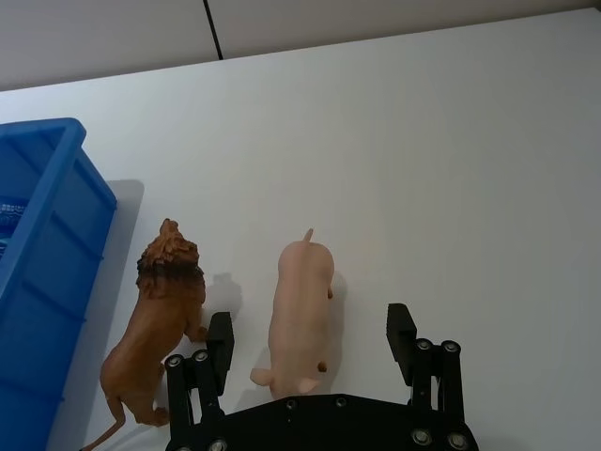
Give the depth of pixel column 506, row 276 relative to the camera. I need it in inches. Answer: 9.0 inches
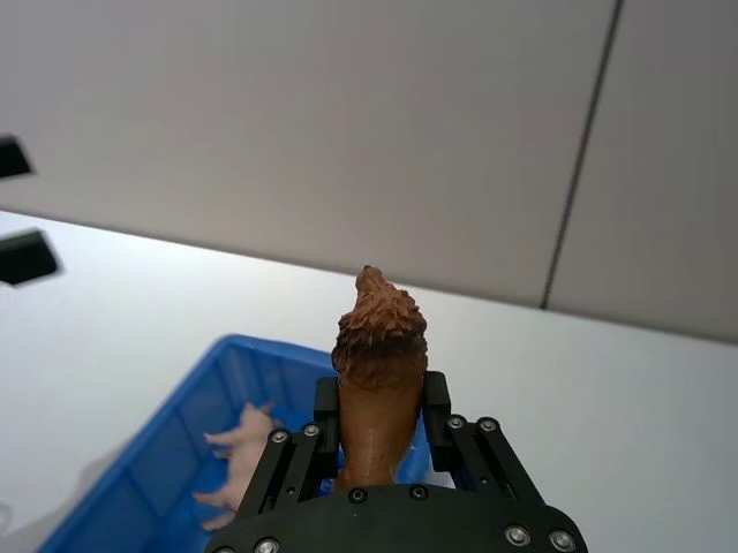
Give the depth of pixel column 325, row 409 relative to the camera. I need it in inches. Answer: 6.2 inches
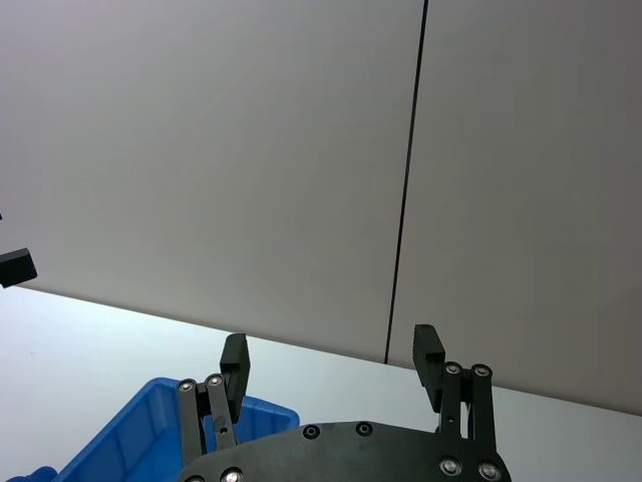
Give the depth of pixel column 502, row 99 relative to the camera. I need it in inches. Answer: 16.3 inches
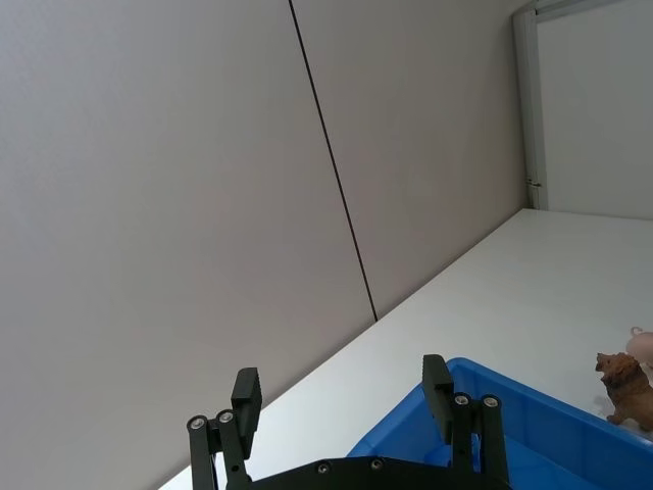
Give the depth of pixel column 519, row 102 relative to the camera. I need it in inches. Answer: 28.8 inches
